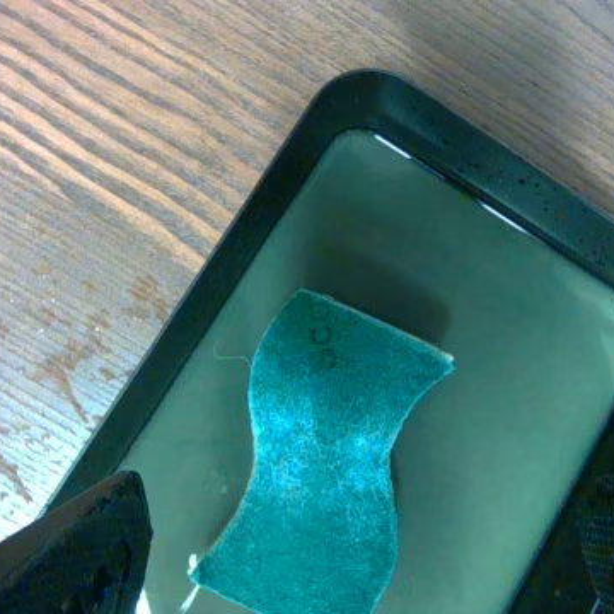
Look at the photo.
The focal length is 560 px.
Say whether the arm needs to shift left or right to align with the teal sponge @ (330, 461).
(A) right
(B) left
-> (B)
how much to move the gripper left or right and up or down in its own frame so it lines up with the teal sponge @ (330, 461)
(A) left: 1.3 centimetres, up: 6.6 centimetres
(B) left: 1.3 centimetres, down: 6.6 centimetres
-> (B)
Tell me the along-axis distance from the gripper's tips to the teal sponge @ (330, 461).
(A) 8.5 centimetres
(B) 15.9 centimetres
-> (A)
